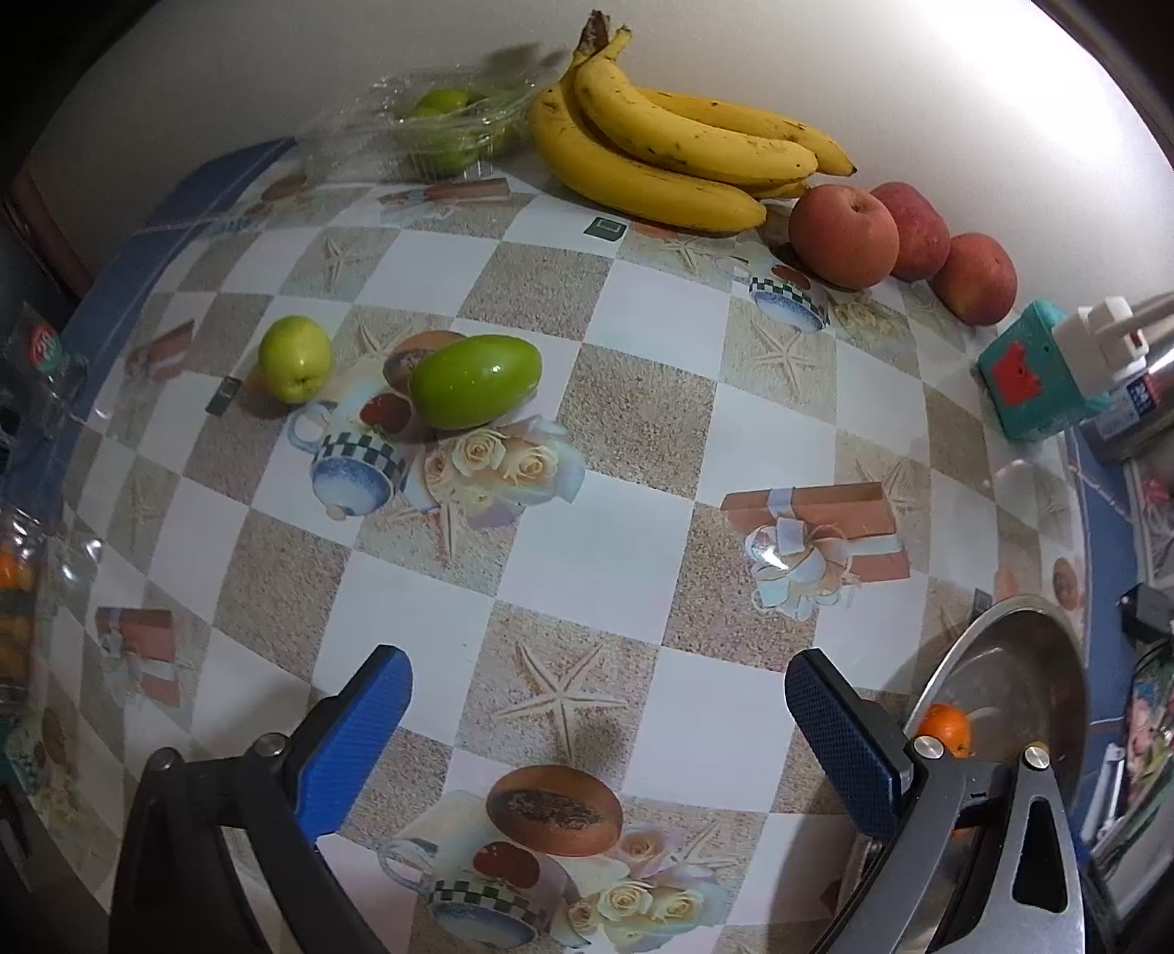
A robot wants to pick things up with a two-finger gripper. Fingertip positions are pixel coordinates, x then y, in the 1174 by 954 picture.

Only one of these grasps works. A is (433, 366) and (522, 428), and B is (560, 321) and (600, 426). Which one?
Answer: A

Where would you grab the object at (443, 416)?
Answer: [[404, 422], [558, 362]]

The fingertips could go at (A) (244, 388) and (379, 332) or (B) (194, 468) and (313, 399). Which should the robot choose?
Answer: A

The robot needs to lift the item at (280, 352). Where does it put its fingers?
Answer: [[263, 415], [351, 332]]

